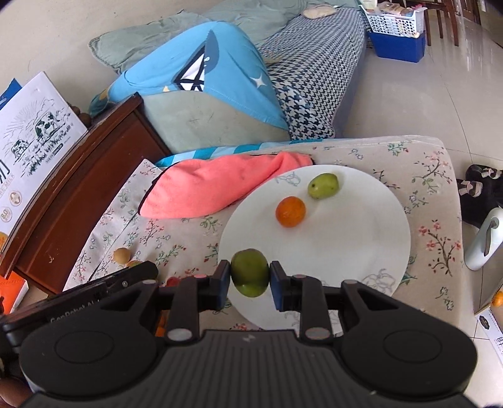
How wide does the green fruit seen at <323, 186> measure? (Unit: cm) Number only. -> 3.6
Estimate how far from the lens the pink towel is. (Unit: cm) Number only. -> 35.0
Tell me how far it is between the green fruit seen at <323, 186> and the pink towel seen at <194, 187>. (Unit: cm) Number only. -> 19.4
